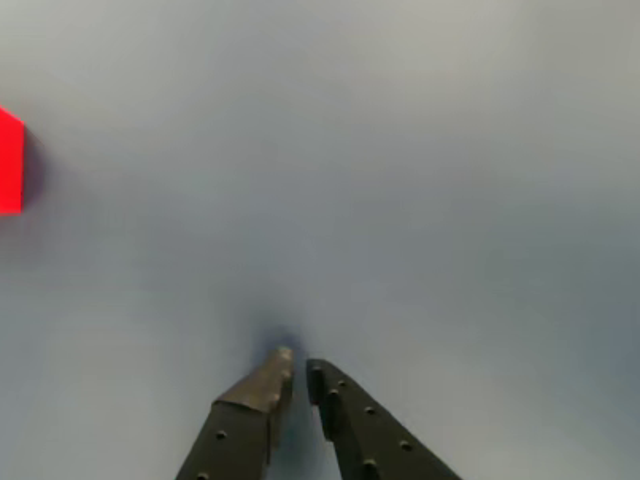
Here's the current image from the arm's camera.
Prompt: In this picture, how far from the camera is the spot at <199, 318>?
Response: 13.1 centimetres

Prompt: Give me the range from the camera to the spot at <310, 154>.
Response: 14.4 centimetres

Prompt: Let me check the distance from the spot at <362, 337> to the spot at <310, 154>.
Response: 6.7 centimetres

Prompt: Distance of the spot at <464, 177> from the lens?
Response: 15.2 centimetres

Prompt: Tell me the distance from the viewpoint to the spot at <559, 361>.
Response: 15.0 centimetres

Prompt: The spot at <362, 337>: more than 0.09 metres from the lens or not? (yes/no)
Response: Yes

